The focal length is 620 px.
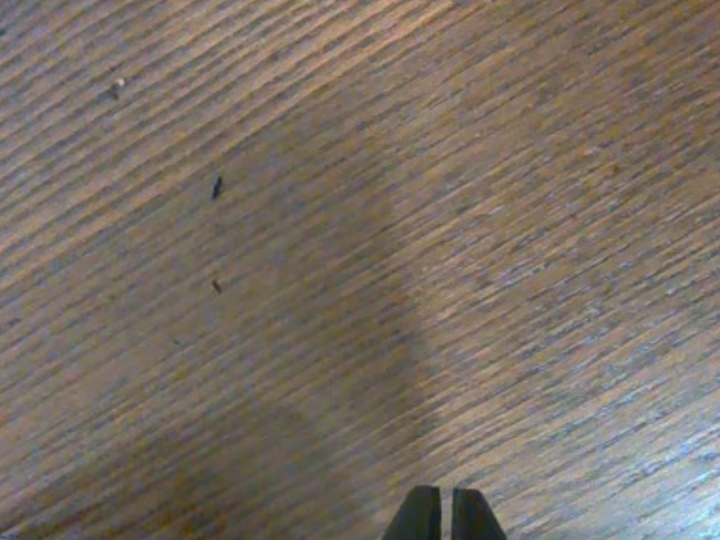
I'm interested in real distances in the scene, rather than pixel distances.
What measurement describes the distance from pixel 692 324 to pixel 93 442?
115 millimetres

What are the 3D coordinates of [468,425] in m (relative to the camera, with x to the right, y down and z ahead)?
(0.020, 0.028, 0.110)

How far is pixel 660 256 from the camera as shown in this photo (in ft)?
0.339

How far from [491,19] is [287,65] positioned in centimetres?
3.8

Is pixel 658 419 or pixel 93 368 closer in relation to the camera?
pixel 658 419

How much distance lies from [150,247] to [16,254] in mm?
28

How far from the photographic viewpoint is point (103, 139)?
0.125 metres

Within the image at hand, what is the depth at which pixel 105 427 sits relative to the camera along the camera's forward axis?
0.124 meters

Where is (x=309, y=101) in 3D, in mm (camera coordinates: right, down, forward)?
(-9, -31, 117)

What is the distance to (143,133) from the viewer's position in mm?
123

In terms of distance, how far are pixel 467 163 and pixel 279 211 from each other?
0.036 m

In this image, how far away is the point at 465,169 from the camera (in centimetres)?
11.1

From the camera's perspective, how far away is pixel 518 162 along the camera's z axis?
0.357 feet

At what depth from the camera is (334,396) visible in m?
0.115

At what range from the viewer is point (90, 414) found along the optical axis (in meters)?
0.125

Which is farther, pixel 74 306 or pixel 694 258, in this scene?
pixel 74 306

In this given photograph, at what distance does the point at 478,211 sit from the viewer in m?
0.110

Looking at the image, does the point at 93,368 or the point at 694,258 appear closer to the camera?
the point at 694,258

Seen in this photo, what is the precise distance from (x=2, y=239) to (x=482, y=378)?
0.317 ft

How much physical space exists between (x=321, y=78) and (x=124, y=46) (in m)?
0.039

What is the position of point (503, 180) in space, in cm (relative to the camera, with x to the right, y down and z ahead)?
(2.6, -1.6, 10.9)
